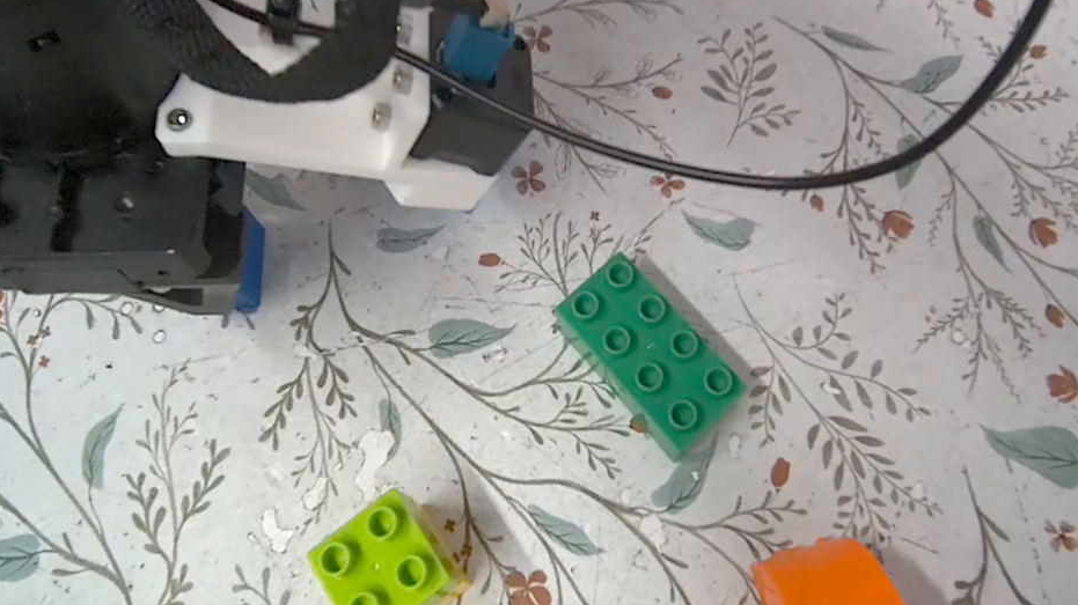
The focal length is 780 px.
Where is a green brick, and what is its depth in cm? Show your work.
Location: (675, 378)
Opposite edges: (583, 285), (716, 427)
Apparent size = √((716 − 583)² + (427 − 285)²) = 195 px
Real size ≈ 6.3 cm
Depth = focal length × real size / apparent size = 780 × 6.3 / 195 = 25.2 cm
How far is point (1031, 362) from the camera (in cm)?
27.9
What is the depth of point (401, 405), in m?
0.284
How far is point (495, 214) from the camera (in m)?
0.306
